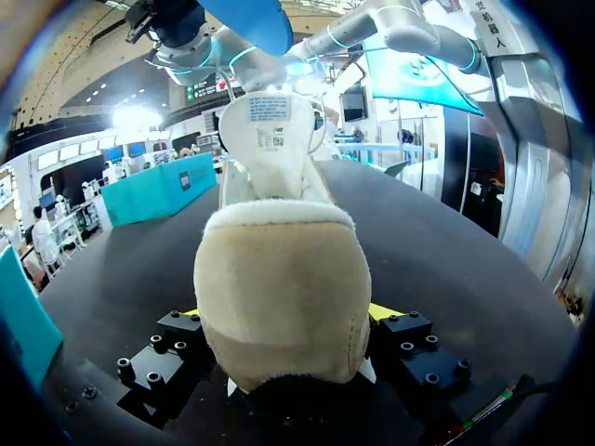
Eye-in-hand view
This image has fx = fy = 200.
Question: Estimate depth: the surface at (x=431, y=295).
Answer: 0.15 metres.

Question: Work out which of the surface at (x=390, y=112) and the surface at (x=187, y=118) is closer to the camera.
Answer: The surface at (x=390, y=112).

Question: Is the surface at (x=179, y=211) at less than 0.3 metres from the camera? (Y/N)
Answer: N.

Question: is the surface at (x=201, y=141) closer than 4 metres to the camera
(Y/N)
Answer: N.

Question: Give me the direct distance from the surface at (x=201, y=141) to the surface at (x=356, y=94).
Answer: 4.85 metres.

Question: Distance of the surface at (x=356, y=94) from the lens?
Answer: 4.59 metres.

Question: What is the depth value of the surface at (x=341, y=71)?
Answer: 4.33 metres.

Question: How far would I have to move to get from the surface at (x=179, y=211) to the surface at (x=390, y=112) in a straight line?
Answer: 4.47 metres.

